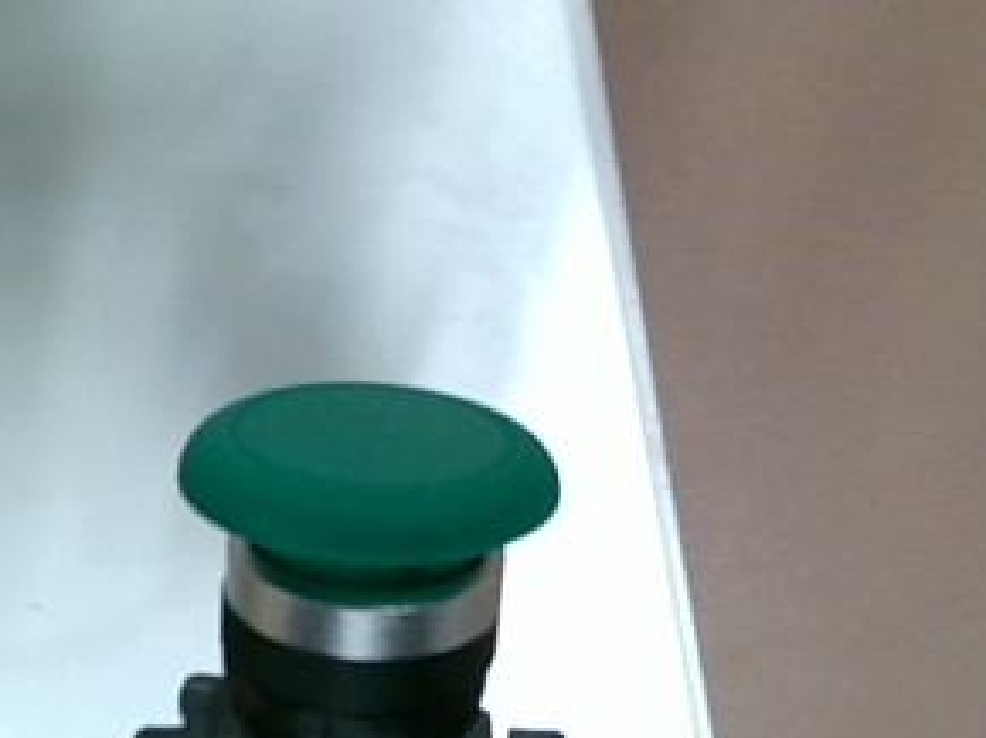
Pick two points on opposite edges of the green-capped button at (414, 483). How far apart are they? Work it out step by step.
Physical size ≈ 3.9 cm
Endpoints: (181, 465), (557, 494)
Apparent size = √((557 − 181)² + (494 − 465)²) = 377 px
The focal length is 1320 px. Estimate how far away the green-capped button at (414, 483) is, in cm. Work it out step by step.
Distance = focal length × physical size / apparent size = 1320 × 3.9 / 377 = 13.7 cm
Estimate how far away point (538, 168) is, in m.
0.275
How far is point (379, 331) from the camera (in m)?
0.276
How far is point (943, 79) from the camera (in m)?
0.346
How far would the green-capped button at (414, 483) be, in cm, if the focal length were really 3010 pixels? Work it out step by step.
Distance = focal length × physical size / apparent size = 3010 × 3.9 / 377 = 31.1 cm
